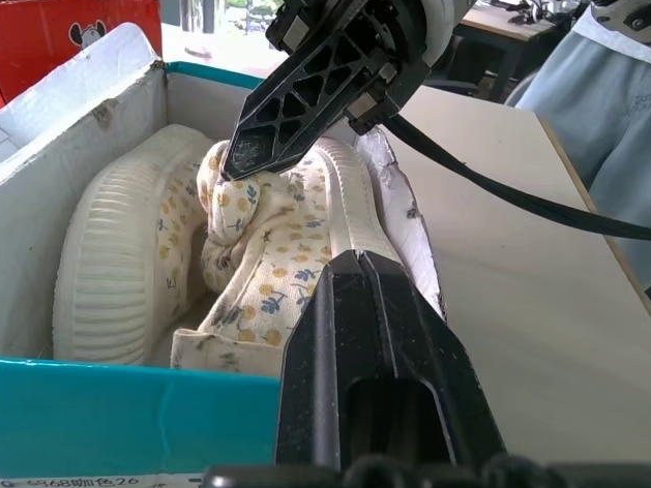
Check which of pixel (292, 186) and pixel (632, 395) is farther from the camera. Answer in a sentence.
Answer: Pixel (632, 395) is further.
how far between pixel (137, 452) and pixel (172, 275)
Round it. Tell me briefly.
Answer: Around 8cm.
Identify the one closer to the camera: pixel (320, 55) or pixel (323, 160). Answer in a sentence.
Answer: Pixel (320, 55) is nearer the lens.
Pick the farther one: pixel (137, 452) or pixel (172, 275). Answer in a sentence.
Answer: I think pixel (172, 275).
I'd like to know the distance between pixel (292, 186) and pixel (320, 55). Round it. Tell me briefly.
Answer: Approximately 5cm.
